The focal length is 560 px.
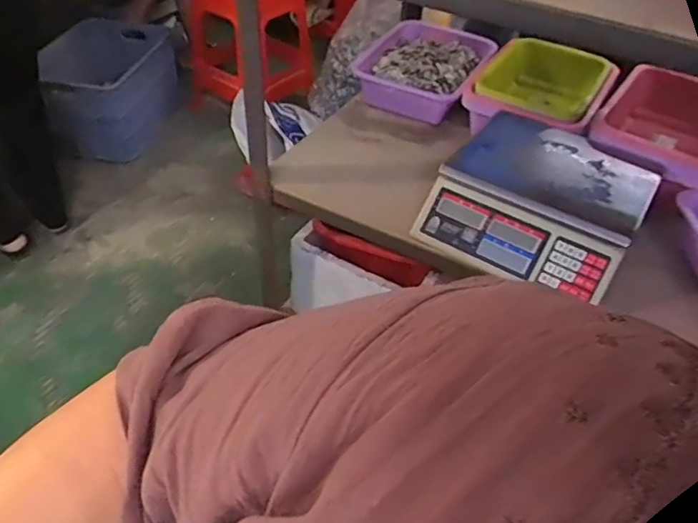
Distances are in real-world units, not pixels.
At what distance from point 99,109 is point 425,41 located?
110.4 centimetres

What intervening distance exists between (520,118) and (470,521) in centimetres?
94.0

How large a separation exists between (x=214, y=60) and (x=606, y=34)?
1.641m

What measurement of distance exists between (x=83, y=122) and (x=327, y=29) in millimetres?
1101

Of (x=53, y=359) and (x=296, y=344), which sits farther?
(x=53, y=359)

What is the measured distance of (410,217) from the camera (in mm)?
865

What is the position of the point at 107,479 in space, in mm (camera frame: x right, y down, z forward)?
(-113, 102, 263)

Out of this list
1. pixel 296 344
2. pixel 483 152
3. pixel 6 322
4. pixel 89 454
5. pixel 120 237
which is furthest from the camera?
pixel 120 237

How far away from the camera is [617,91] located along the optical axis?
1.116 metres

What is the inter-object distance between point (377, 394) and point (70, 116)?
6.230 feet

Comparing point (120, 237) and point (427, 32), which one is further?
point (120, 237)

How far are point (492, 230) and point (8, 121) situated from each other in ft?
4.090

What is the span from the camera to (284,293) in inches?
46.46

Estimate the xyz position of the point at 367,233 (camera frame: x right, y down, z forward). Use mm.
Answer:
(31, -46, 934)

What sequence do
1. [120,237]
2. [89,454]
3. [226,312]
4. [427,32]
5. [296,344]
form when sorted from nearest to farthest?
[296,344] < [89,454] < [226,312] < [427,32] < [120,237]

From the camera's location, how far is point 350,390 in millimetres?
187

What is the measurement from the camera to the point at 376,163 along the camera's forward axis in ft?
3.639

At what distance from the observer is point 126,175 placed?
1.878 metres

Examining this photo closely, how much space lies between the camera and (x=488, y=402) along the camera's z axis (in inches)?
6.73

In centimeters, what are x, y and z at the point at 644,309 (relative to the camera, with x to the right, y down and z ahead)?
(41.4, 6.7, 79.0)

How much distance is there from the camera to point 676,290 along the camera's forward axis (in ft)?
2.651

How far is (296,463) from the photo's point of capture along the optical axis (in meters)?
0.186

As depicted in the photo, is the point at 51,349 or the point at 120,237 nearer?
the point at 51,349
